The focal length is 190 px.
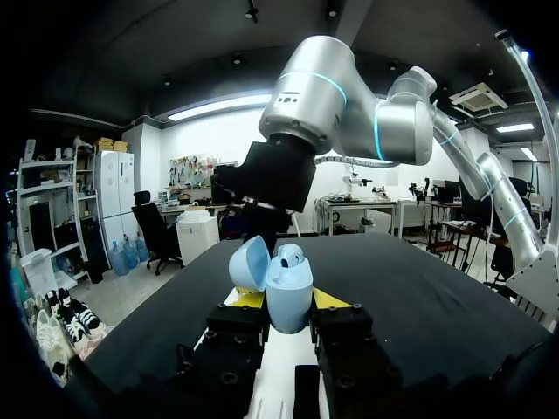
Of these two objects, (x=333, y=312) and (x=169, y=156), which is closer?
(x=333, y=312)

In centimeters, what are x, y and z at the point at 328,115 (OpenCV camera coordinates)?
(4.1, -11.7, 18.0)

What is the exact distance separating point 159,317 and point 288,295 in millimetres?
292

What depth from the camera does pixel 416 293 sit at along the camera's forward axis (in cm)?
26.8

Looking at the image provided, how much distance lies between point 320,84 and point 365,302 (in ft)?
1.082

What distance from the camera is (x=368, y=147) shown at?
0.228m

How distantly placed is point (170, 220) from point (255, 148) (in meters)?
3.559

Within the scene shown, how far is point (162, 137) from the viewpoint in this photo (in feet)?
9.716

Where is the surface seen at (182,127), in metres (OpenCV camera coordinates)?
(-2.250, -1.882, 2.934)

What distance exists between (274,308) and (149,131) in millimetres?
4221

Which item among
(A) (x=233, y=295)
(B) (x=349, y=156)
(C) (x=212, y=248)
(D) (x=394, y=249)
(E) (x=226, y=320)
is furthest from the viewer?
(C) (x=212, y=248)

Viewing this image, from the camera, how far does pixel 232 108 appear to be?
9.271ft

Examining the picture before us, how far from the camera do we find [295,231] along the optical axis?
3.242 metres

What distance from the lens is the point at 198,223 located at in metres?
1.977

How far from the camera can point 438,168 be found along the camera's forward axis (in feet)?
9.412

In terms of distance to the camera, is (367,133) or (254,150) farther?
(367,133)

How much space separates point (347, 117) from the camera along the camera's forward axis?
0.219 meters

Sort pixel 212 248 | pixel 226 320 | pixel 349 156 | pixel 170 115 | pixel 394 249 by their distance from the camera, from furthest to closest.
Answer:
pixel 170 115
pixel 212 248
pixel 394 249
pixel 349 156
pixel 226 320

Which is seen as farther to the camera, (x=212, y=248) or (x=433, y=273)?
(x=212, y=248)

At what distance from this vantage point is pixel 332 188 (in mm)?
3004

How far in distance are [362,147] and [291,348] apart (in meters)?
0.279

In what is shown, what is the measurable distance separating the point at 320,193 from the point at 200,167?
221.1cm

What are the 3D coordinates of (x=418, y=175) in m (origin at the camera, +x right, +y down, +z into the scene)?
(2.466, -0.876, 2.908)
